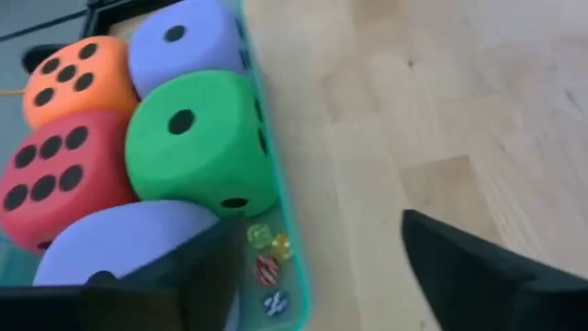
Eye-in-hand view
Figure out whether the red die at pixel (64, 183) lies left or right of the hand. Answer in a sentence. With respect to the fingers, the red die at pixel (64, 183) is located on the left.
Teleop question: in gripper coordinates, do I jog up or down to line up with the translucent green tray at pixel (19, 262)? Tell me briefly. Shift down.
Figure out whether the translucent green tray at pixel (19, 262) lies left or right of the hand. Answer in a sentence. With respect to the fingers, the translucent green tray at pixel (19, 262) is located on the left.
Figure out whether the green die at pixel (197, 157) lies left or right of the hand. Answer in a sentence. With respect to the fingers, the green die at pixel (197, 157) is located on the left.
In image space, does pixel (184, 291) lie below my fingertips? Yes.
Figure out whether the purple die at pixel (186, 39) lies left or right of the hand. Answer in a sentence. With respect to the fingers, the purple die at pixel (186, 39) is located on the left.
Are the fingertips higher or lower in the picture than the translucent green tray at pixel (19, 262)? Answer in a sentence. In the picture, the fingertips appear higher than the translucent green tray at pixel (19, 262).
